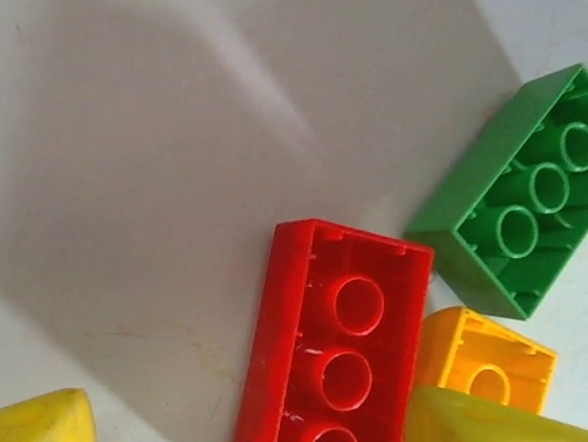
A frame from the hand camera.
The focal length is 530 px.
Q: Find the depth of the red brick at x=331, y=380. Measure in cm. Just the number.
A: 11.5
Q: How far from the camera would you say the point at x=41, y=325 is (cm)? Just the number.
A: 10.9
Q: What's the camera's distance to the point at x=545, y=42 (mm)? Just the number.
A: 176
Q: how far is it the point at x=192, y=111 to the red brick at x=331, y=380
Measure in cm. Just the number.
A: 6.9
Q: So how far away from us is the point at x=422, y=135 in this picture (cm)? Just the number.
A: 15.4
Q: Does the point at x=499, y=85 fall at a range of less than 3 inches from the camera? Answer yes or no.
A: No
